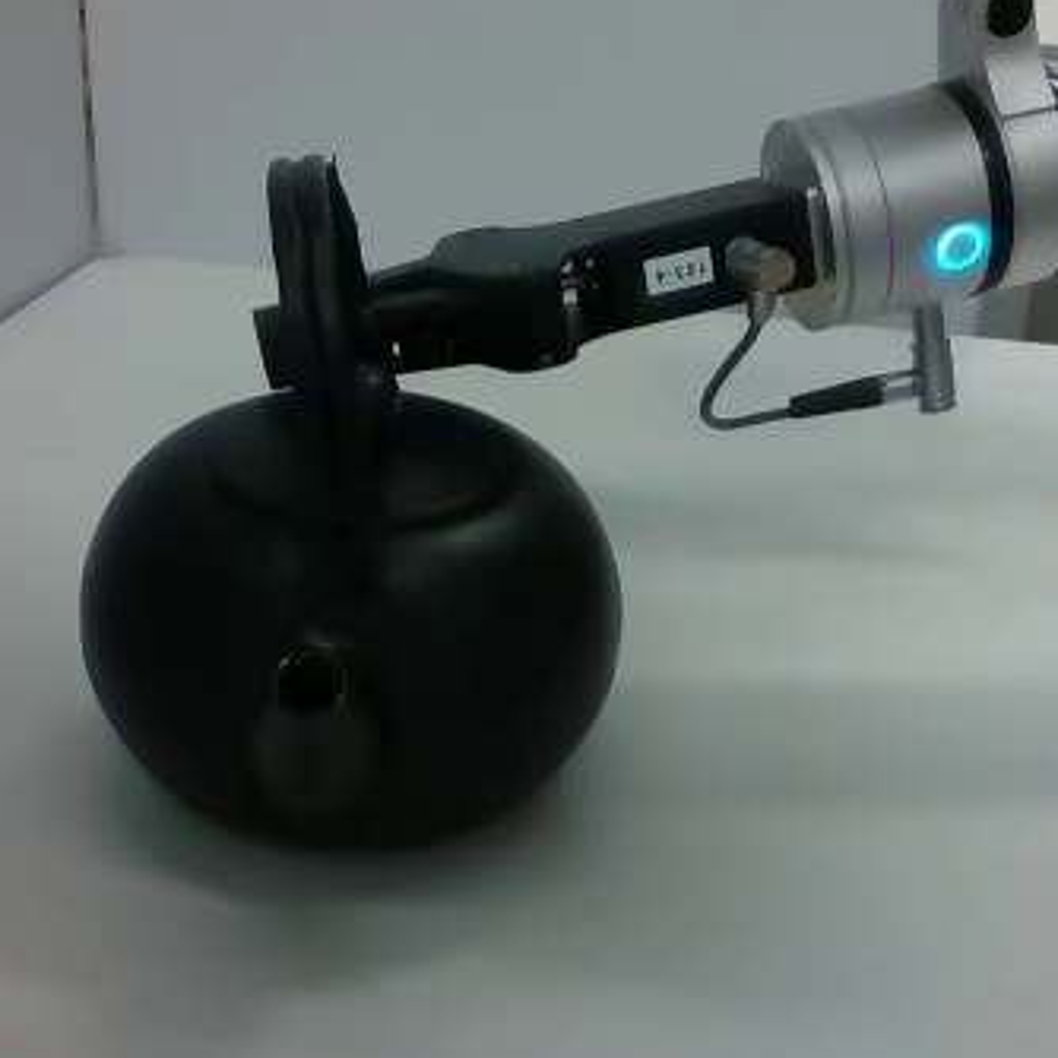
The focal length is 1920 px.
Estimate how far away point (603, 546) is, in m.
0.467
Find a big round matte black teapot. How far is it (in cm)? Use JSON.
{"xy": [350, 600], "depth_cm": 41.9}
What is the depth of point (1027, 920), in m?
0.449
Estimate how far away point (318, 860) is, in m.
0.468
